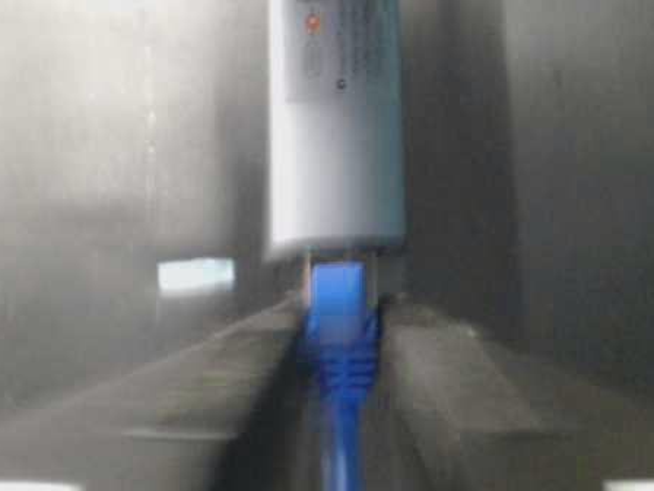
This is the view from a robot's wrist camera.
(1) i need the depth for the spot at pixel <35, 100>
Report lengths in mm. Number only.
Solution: 247
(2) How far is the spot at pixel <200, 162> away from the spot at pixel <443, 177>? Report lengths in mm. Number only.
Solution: 61
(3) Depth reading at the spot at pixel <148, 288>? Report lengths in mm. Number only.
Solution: 235
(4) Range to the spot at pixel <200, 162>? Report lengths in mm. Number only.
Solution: 241
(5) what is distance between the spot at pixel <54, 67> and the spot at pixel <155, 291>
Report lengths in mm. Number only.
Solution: 65
